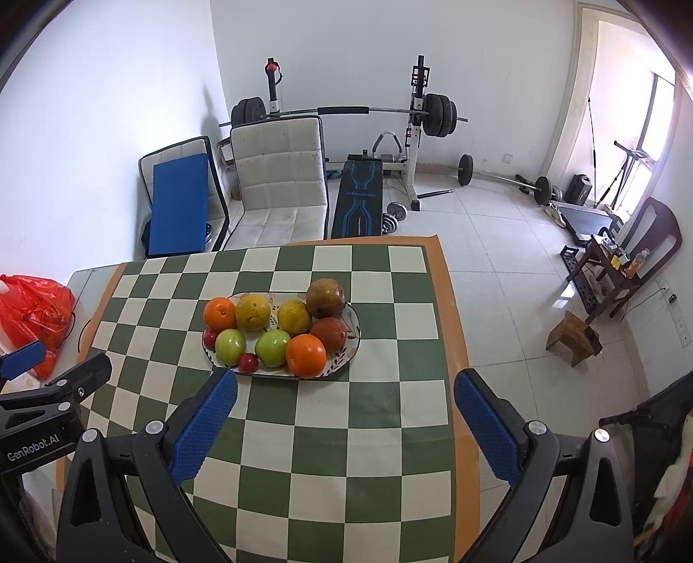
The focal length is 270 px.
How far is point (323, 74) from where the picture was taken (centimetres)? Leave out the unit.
149
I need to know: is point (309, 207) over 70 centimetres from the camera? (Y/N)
Y
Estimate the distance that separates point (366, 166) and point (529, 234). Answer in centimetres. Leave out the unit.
140
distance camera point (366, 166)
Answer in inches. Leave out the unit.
71
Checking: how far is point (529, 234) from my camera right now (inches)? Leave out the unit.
68
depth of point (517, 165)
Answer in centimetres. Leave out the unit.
202
